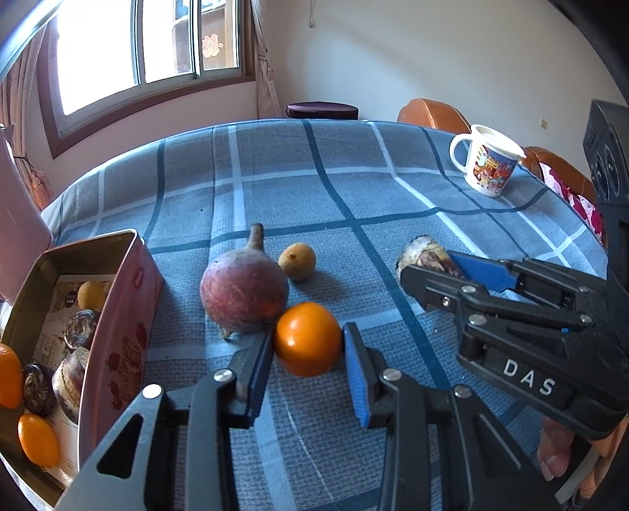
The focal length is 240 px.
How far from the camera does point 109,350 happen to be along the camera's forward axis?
8.8cm

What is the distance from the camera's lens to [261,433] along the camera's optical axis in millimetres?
97

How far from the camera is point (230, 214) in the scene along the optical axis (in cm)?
22.4

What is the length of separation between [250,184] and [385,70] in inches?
89.65

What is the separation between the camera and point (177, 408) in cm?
6.1

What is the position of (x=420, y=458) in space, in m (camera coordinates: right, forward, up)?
(0.028, 0.040, -0.047)

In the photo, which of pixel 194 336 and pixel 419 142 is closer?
pixel 194 336

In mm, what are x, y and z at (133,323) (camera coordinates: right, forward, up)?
(-107, 117, -34)

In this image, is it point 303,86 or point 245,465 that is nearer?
point 245,465

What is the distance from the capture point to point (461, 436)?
0.146ft

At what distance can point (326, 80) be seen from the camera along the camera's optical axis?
1770 mm

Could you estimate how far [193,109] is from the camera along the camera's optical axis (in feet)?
3.789

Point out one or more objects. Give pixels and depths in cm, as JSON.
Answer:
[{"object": "orange fruit", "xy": [307, 339], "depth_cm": 10.4}, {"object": "bench", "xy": [354, 177], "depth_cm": 28.5}, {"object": "tin box", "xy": [118, 314], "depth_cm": 10.3}]

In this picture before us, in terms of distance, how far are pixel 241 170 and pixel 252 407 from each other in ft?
0.887

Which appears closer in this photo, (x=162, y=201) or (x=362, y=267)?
(x=362, y=267)

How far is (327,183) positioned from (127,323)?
24.7 centimetres

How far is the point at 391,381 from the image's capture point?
0.239 feet

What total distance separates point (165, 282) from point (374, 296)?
16.0 centimetres
